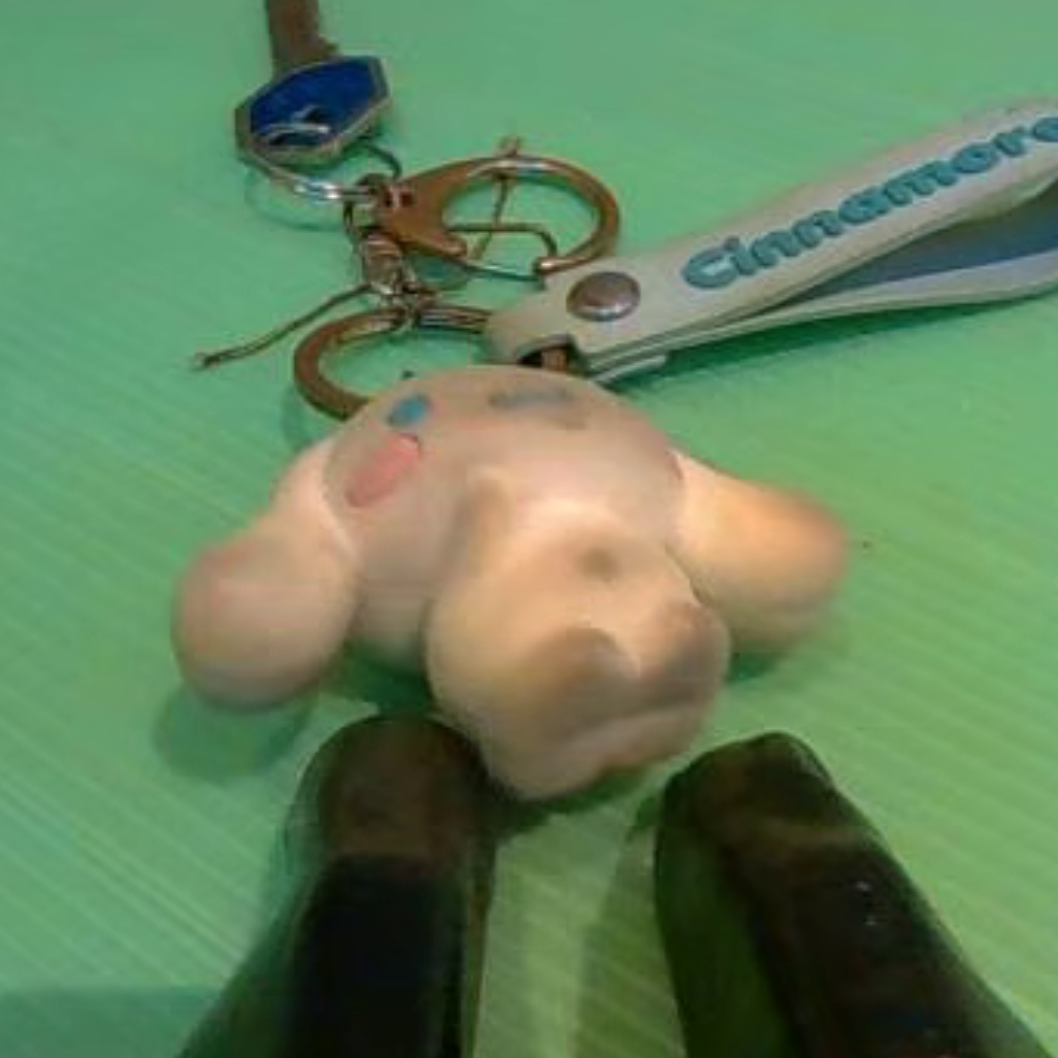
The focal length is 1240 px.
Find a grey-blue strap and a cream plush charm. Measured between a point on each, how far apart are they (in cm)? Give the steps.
Grey-blue strap: pixel (889, 205), depth: about 13.0 cm
Cream plush charm: pixel (515, 570), depth: about 9.9 cm
Gap in the image plane: about 5.8 cm
Depth gap = 13.0 - 9.9 = 3.1 cm
Straight-line distance = sqrt(gap in the image plane^2 + depth gap^2) = sqrt(5.8^2 + 3.1^2) = 6.6 cm
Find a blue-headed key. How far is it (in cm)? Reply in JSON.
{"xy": [317, 112], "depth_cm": 16.4}
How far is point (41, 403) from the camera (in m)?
0.15
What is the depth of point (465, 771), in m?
0.10
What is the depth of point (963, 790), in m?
0.10
